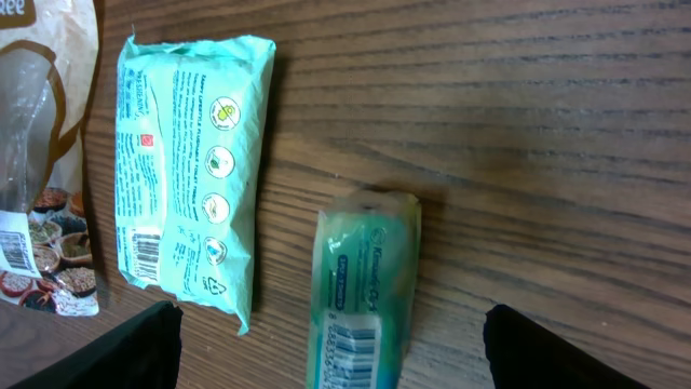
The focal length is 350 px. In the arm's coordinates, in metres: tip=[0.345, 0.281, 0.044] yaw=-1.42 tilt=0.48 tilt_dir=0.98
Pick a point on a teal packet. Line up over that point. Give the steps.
Teal packet: at (192, 85)
Spot straight below the gripper: (341, 321)
Offset right in the image ≈ -0.075 m
Offset up in the image ≈ 0.072 m
Image right, in the arm's axes = (cos(yaw), sin(yaw)) = (cos(-1.42), sin(-1.42)) = (0.150, -0.989)
Image up, in the arm's axes = (-sin(yaw), cos(yaw)) = (0.989, 0.150)
Move = offset right * image right + offset up * image up = -0.075 * (0.150, -0.989) + 0.072 * (0.989, 0.150) = (0.060, 0.085) m
Goal = tip + move = (0.345, 0.281) + (0.060, 0.085) = (0.405, 0.366) m
Length of the move = sqrt(0.060^2 + 0.085^2) = 0.104 m
Lined up already (within 0.02 m)? 0.104 >= 0.02, so no
